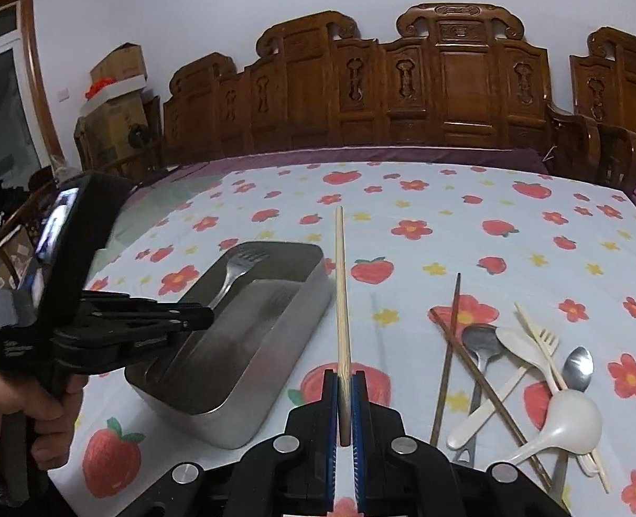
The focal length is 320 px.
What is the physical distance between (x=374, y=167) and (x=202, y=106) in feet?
4.696

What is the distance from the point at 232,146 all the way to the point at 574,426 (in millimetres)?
1779

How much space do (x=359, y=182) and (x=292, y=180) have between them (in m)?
0.166

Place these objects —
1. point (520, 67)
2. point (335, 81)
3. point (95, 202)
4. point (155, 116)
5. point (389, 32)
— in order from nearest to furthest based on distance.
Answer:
point (95, 202) < point (520, 67) < point (389, 32) < point (335, 81) < point (155, 116)

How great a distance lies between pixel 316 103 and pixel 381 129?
0.330m

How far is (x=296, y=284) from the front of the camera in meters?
0.365

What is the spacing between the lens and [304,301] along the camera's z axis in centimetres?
27.9

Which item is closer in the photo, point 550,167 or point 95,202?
point 95,202

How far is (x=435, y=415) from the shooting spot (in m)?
0.204

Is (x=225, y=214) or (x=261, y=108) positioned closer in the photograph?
(x=225, y=214)

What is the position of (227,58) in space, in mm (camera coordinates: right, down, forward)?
(-504, -1100, 1473)

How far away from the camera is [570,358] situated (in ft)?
0.637

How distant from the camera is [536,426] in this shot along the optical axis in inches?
6.73

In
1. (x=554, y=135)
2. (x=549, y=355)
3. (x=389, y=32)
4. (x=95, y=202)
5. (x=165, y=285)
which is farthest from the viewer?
(x=389, y=32)

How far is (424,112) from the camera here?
1167 mm

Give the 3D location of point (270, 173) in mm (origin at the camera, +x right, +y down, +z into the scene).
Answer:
(-121, -216, 793)

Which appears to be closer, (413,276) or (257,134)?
(413,276)

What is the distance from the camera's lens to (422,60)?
1093 millimetres

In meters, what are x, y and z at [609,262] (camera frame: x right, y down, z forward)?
(0.376, -0.011, 0.294)

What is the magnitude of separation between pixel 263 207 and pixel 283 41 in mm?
1193

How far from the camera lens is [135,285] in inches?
18.13

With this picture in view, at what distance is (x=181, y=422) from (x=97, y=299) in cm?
11.2

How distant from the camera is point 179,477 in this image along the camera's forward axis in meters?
0.055
